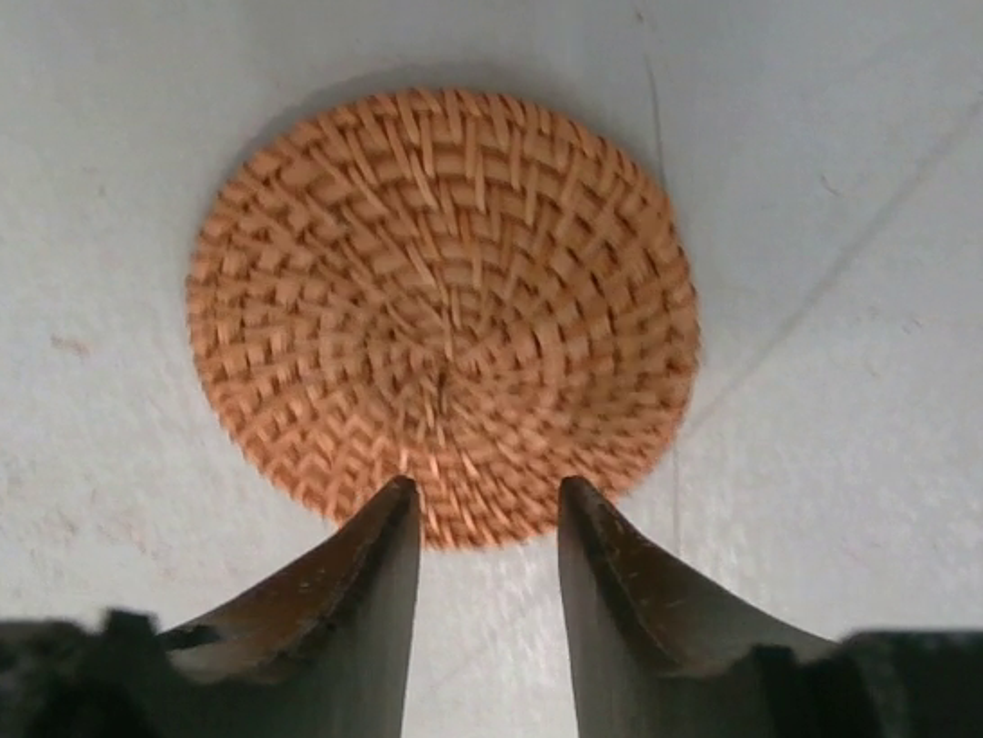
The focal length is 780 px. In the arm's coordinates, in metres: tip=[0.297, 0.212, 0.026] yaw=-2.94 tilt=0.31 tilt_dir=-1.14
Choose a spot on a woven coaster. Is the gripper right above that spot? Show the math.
Woven coaster: pixel (441, 317)
Where the gripper would land: (490, 445)
Gap right in the picture ≈ -0.009 m
Gap up in the picture ≈ 0.030 m
Picture right, in the arm's axes = (cos(yaw), sin(yaw)) = (cos(-2.94), sin(-2.94)) = (-0.980, -0.200)
Picture up, in the arm's axes = (-sin(yaw), cos(yaw)) = (0.200, -0.980)
Move = gap right × picture right + gap up × picture up = -0.009 × (-0.980, -0.200) + 0.030 × (0.200, -0.980) = (0.015, -0.028) m
New position = tip + move = (0.297, 0.212) + (0.015, -0.028) = (0.312, 0.184) m
Length of the move = √(0.015² + (-0.028)²) = 0.032 m
Lined up (within 0.02 m)? 0.032 ≥ 0.02, so no
